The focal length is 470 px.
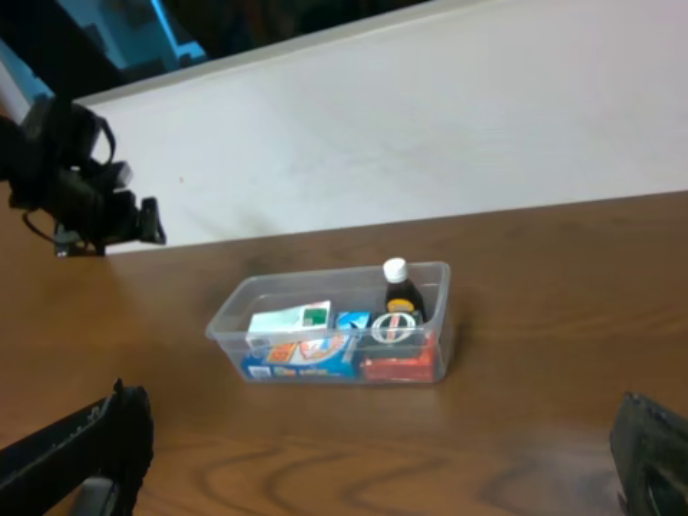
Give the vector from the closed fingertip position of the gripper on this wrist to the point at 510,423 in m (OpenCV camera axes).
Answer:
(0.169, 0.141, 0.383)

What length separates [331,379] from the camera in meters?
0.606

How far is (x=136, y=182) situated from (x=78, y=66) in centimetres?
27.6

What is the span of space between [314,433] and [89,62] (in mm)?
970

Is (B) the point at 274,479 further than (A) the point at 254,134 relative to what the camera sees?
No

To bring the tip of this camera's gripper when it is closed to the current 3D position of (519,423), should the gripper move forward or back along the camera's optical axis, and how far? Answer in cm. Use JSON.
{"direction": "forward", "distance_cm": 38.0}

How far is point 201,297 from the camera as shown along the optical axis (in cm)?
92.6

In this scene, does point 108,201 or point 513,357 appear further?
point 108,201

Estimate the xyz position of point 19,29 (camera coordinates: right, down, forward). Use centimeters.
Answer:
(-69.9, -49.5, 105.7)

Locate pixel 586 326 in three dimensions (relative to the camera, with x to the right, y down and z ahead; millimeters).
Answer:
(301, 84, 551)

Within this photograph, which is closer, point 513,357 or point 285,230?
point 513,357

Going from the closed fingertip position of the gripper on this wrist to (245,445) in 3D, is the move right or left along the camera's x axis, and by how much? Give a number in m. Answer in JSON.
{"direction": "left", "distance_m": 0.125}

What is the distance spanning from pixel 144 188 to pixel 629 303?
1027 mm

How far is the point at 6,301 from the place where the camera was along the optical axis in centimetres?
108.2

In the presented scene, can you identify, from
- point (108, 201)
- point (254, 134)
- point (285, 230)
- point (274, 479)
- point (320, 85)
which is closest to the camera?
point (274, 479)

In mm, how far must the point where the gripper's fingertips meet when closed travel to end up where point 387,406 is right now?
481

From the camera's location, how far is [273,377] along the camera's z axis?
64.0cm

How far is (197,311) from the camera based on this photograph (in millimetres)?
883

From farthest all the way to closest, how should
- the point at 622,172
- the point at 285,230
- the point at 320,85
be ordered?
the point at 285,230 → the point at 320,85 → the point at 622,172

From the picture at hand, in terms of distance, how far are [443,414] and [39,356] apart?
31.60 inches

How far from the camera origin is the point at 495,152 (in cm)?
79.8

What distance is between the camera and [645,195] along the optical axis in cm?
74.3

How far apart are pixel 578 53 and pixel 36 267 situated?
1.208 meters

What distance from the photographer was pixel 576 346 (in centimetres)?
53.1

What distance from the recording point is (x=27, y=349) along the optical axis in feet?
3.167

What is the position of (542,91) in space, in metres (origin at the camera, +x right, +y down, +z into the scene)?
(0.319, -0.268, 0.719)

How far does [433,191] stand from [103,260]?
88.7 centimetres
